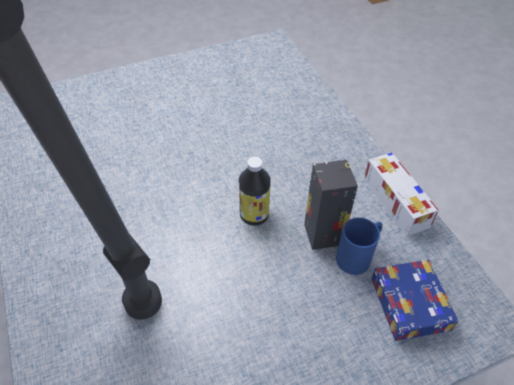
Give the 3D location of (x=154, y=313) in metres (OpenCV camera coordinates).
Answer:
(-0.205, 0.242, 0.972)

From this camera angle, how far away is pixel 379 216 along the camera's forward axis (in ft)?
3.760

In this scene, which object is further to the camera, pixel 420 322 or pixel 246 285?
pixel 246 285

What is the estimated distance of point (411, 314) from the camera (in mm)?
938

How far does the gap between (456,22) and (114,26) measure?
209.7 cm

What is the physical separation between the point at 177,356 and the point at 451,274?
597 mm

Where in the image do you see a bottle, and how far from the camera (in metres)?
[254, 193], 1.036 metres

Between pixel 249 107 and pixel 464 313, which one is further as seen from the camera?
pixel 249 107

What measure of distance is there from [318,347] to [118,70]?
3.390 ft

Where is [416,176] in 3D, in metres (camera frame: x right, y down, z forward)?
(0.714, -0.070, 2.180)

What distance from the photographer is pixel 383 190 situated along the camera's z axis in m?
1.146

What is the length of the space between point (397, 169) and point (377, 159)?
0.054m

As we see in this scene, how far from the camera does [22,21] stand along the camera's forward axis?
0.465 metres

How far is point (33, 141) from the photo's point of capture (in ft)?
4.249

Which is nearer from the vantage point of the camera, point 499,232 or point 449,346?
point 449,346

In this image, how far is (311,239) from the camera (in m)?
1.075

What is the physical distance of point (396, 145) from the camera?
230.6 cm

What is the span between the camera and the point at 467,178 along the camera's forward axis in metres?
2.176
